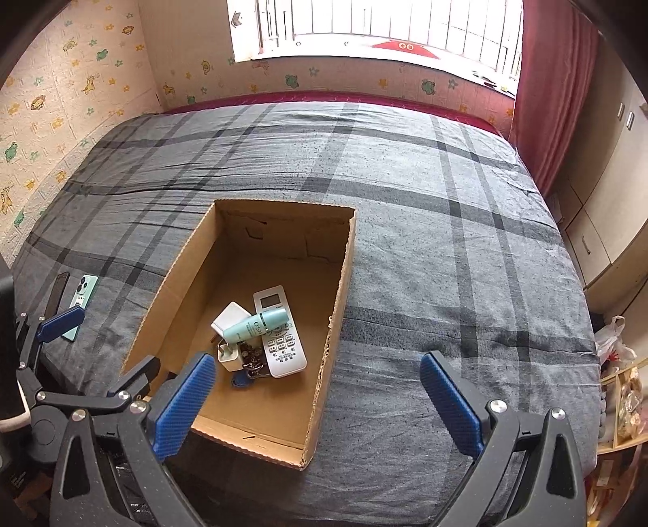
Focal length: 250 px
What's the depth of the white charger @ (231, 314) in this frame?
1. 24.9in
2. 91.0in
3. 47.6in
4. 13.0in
4.
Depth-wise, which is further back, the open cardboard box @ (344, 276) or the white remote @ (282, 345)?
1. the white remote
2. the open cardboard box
1.
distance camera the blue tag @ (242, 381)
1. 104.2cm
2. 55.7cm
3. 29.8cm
3.
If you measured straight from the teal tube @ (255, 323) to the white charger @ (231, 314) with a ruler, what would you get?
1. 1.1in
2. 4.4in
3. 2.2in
3.
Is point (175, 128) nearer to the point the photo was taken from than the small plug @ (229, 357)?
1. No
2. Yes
1.
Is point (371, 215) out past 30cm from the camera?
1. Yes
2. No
1.
